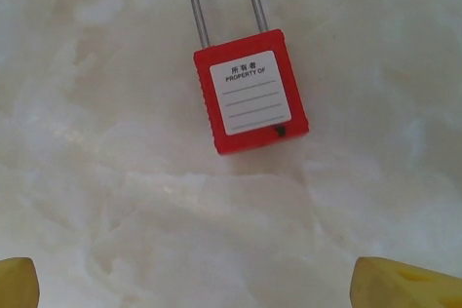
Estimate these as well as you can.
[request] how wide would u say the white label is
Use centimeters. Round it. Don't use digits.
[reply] three centimetres
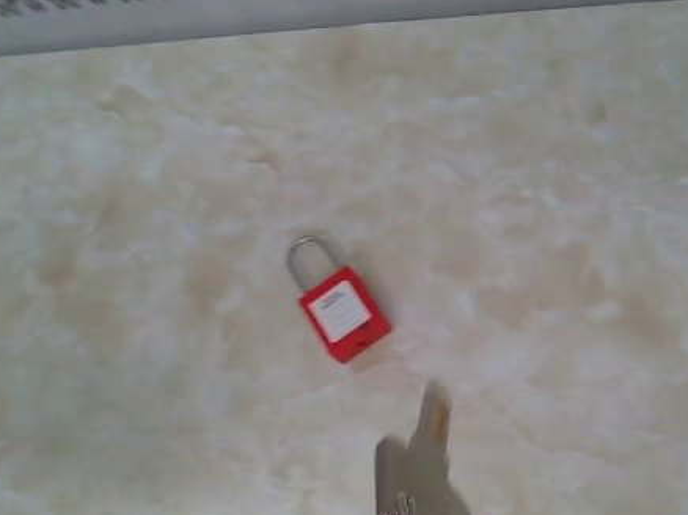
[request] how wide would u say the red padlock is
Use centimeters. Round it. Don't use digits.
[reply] four centimetres
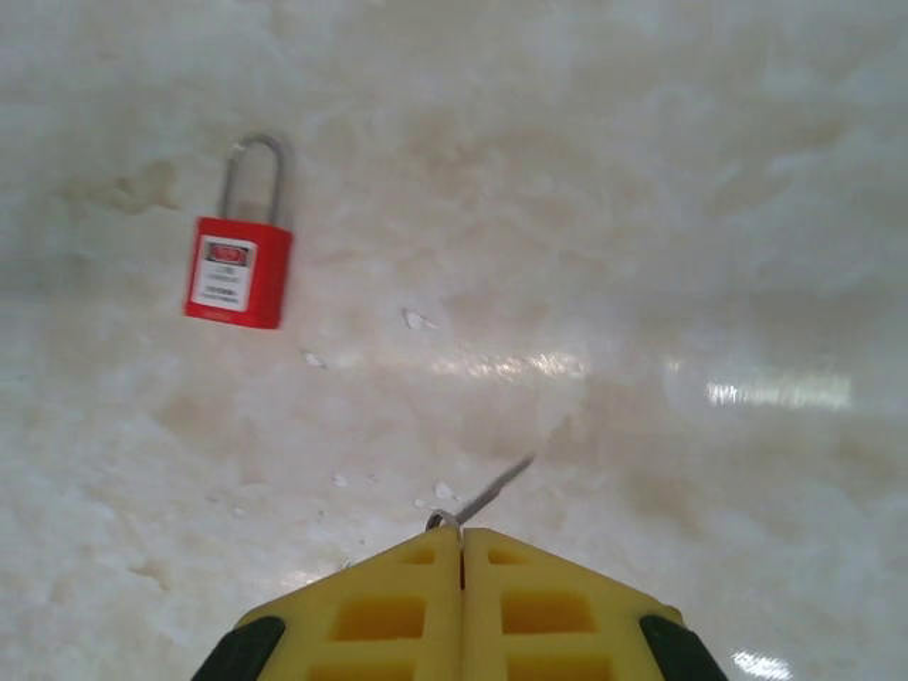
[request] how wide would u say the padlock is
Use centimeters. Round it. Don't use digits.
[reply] four centimetres
